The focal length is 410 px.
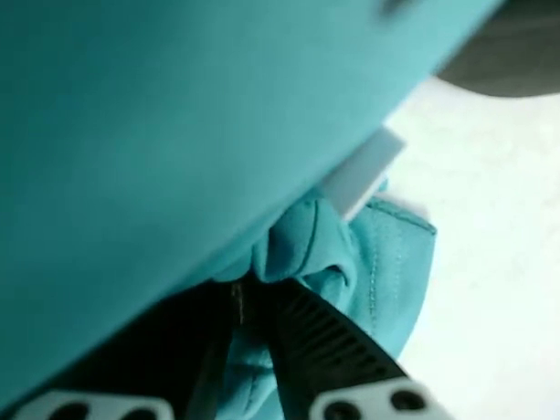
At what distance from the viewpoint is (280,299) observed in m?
0.109

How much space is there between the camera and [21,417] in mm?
67

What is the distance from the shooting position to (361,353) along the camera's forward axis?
0.091 meters

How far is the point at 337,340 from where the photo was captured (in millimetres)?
95

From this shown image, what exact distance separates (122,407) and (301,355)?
0.122 feet

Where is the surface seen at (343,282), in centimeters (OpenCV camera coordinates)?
(1.9, 2.1, 12.2)

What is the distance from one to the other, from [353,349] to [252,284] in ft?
0.115

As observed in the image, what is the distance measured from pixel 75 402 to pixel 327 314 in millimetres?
57

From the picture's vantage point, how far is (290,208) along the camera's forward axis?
0.352 feet

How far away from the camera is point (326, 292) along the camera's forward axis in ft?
0.397

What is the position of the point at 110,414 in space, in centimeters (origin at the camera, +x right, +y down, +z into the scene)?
(-2.9, 3.4, 6.9)

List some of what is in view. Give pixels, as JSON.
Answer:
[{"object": "white tag", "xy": [364, 175]}, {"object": "teal shirt", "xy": [167, 130]}]

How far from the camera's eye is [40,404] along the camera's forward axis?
7.0 centimetres

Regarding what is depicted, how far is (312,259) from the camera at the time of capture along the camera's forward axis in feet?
0.360

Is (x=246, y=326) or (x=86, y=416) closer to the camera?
(x=86, y=416)

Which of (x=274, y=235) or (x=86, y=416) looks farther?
(x=274, y=235)

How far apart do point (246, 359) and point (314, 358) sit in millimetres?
35
